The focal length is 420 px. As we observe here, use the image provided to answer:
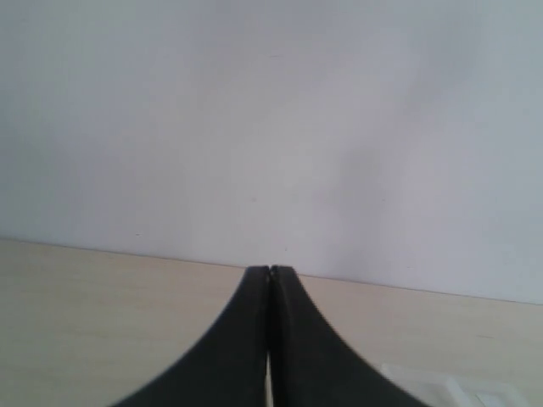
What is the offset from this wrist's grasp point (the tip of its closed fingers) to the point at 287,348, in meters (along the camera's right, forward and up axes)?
(0.002, -0.042, 0.002)

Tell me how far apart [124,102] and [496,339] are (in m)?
0.68

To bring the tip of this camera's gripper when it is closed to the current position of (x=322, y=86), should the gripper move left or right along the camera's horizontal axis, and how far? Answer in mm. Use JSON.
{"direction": "right", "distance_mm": 80}

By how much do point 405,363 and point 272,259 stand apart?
0.26 meters

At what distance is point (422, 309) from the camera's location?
2.338ft

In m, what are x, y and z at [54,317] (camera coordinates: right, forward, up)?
(-0.247, 0.485, -0.153)

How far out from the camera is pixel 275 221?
2.281 ft

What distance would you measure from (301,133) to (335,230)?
0.18m

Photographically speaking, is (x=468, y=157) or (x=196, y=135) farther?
(x=468, y=157)

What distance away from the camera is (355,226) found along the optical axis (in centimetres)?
72.5

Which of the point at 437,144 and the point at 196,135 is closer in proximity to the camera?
the point at 196,135

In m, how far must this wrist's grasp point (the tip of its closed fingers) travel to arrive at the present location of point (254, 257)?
0.60

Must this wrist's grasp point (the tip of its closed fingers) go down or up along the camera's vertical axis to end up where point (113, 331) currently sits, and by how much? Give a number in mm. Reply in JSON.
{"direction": "down", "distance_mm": 137}

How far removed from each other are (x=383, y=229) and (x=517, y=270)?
31.1 centimetres

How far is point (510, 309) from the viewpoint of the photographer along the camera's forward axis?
799 millimetres

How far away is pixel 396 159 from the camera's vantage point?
701 mm

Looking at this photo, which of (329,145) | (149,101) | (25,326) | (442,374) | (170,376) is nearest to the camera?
(170,376)

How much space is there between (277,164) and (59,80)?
332mm

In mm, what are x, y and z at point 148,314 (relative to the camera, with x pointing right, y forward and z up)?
(-153, 529, -163)

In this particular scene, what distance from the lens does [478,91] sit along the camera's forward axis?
27.15 inches

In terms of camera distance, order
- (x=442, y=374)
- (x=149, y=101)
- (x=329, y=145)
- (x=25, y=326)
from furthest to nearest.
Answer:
1. (x=329, y=145)
2. (x=149, y=101)
3. (x=442, y=374)
4. (x=25, y=326)

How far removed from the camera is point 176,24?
0.58m

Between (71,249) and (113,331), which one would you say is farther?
(71,249)

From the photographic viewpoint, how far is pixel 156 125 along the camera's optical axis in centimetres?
61.5

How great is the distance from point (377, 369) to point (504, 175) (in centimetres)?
43.6

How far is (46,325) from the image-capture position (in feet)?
1.54

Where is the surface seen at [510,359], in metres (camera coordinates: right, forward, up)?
(0.355, 0.621, -0.257)
